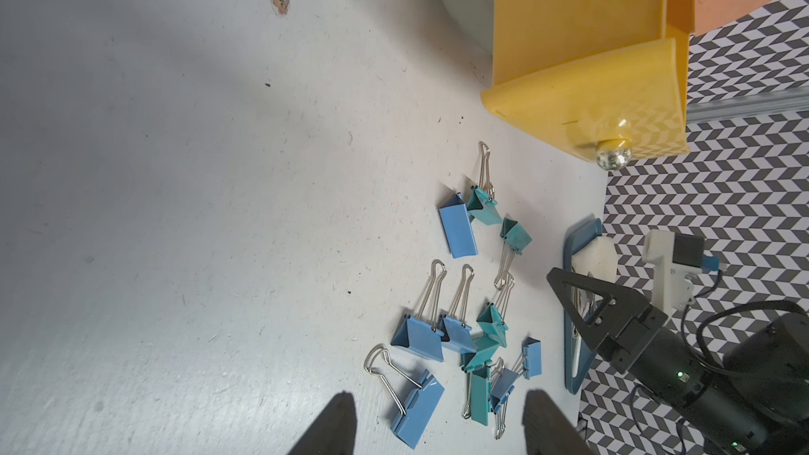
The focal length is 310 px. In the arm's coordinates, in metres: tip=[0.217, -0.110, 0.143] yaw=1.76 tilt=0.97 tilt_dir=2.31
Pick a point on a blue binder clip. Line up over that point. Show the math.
Blue binder clip: pixel (424, 396)
Where the gripper would land: (249, 316)
Gap right in the picture ≈ 0.137 m
Gap up in the picture ≈ -0.097 m
Picture right, in the arm's axes = (cos(yaw), sin(yaw)) = (cos(1.76), sin(1.76)) = (-0.188, 0.982)
Picture up, in the arm's axes = (-sin(yaw), cos(yaw)) = (-0.982, -0.188)
Move = gap right × picture right + gap up × picture up = 0.137 × (-0.188, 0.982) + (-0.097) × (-0.982, -0.188) = (0.069, 0.153) m
Goal = tip + move = (0.217, -0.110) + (0.069, 0.153) = (0.286, 0.043) m
Length of the move = √(0.069² + 0.153²) = 0.168 m
Already lined up (within 0.02 m)? 0.168 ≥ 0.02, so no
